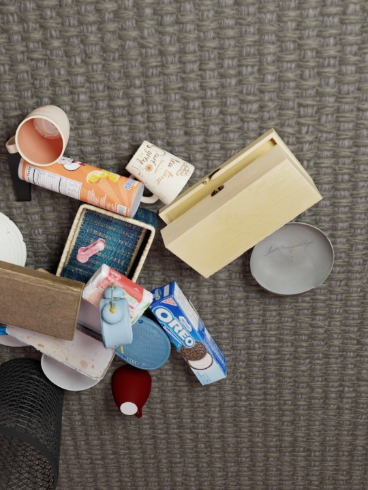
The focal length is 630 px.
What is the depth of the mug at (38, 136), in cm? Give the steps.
Edge pixels: (61, 108), (26, 161)
Real size ~ 10.7 cm
Apparent size = sqrt((61 - 26)**2 + (161 - 108)**2) = 64 px
Depth = focal length * real size / apparent size = 630 * 10.7 / 64 = 105.3 cm
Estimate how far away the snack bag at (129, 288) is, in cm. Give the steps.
Edge pixels: (90, 278), (143, 313)
Real size ~ 11.6 cm
Apparent size = sqrt((143 - 90)**2 + (313 - 278)**2) = 64 px
Depth = focal length * real size / apparent size = 630 * 11.6 / 64 = 114.2 cm
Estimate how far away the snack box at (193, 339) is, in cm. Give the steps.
Edge pixels: (157, 288), (219, 380)
Real size ~ 22.3 cm
Apparent size = sqrt((219 - 157)**2 + (380 - 288)**2) = 111 px
Depth = focal length * real size / apparent size = 630 * 22.3 / 111 = 126.6 cm
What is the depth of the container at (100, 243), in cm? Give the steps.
Edge pixels: (65, 243), (152, 243)
Real size ~ 16.2 cm
Apparent size = 152 - 65 = 87 px
Depth = focal length * real size / apparent size = 630 * 16.2 / 87 = 117.3 cm
